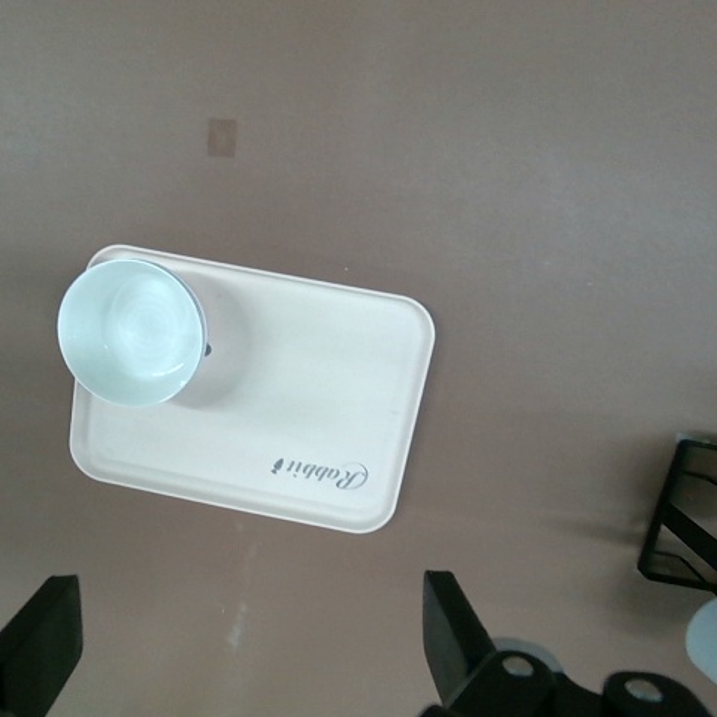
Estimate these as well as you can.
(1) Ignoring left-right and up-down, how far ahead of the fingers along the gripper's pointing direction is the tray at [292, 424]? [inches] Tell me briefly.
Solution: 14.4 inches or so.
(2) Ignoring left-right and up-down, how far ahead of the fingers along the gripper's pointing direction is the mint cup? [inches] Tell me briefly.
Solution: 13.6 inches or so.
(3) Could you tell me the side and height adjustment to line the gripper up with the mint cup? [inches] Tell me briefly.
Solution: Move 5.1 inches to the left and 2.5 inches up.
(4) From the jaws, how far left or right is the tray? [inches] Tell me briefly.
Solution: 0.4 inches to the right, approximately.
